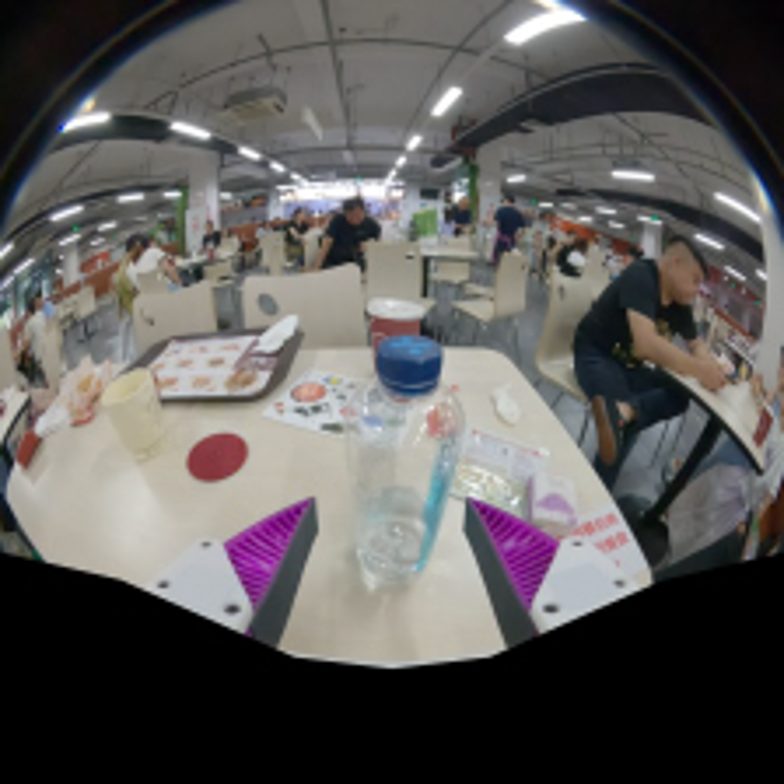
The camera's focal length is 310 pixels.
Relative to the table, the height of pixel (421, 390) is 0.195m.
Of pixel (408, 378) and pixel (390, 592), pixel (390, 592) is lower.
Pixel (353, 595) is 0.000m above the table.
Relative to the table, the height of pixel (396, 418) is 0.184m.
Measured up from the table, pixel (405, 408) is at 0.186m.
